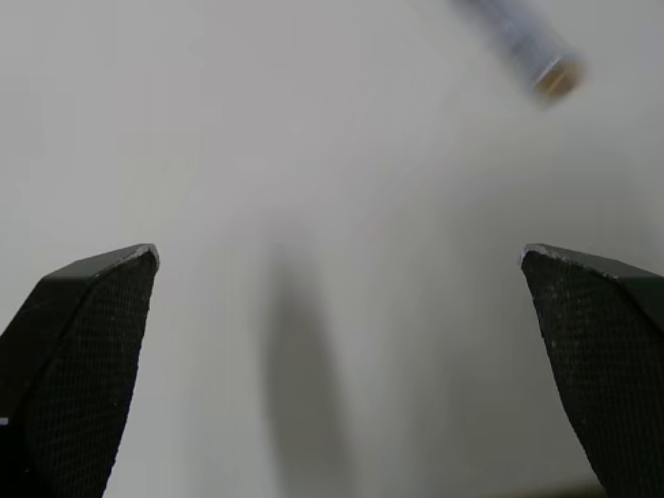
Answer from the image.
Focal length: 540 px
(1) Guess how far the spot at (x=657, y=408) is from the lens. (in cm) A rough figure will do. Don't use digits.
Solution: Seven centimetres.
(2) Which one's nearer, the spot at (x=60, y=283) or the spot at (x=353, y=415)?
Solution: The spot at (x=60, y=283).
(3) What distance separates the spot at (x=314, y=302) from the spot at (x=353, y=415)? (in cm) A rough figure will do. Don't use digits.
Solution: Three centimetres.
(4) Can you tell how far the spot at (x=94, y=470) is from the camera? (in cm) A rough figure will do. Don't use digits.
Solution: Seven centimetres.
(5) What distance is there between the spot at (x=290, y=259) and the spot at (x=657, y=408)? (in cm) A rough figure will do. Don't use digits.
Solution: Eleven centimetres.
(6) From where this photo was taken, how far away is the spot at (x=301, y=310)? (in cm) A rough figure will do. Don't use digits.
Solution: Sixteen centimetres.
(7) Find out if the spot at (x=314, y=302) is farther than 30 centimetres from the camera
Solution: No.
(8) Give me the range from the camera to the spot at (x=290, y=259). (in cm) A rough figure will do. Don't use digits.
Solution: Sixteen centimetres.
